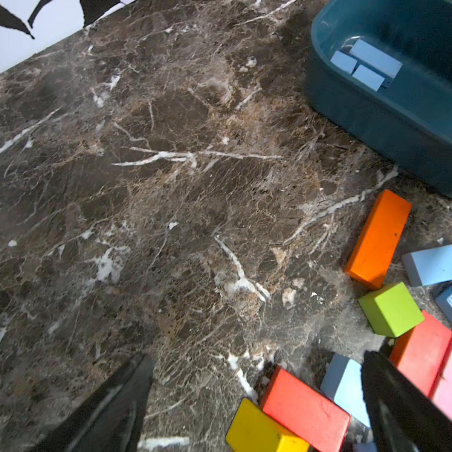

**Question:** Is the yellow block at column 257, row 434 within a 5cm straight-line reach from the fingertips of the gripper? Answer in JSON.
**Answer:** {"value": false}

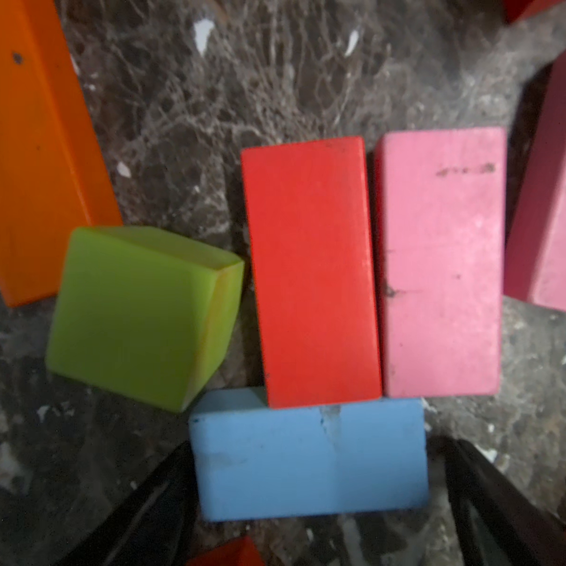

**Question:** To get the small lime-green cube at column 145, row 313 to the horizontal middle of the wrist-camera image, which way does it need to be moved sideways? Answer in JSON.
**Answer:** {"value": "right"}

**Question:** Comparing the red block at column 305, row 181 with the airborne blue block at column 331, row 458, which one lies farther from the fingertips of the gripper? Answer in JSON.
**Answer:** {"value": "red block"}

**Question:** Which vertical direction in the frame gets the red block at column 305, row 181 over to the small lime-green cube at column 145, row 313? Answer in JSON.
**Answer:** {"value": "down"}

